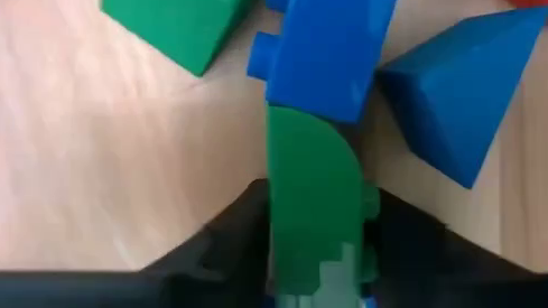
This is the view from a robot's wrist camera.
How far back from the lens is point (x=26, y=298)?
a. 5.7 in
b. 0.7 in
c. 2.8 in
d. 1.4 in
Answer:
d
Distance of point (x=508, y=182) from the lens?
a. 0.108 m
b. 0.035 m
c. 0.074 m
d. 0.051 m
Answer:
a
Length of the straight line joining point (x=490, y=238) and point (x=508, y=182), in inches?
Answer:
0.7 in
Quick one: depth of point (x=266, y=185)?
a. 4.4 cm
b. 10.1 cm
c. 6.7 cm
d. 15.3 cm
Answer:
b
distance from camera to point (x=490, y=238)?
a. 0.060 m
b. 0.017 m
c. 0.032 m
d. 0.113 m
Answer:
d
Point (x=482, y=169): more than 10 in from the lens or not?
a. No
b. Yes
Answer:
a
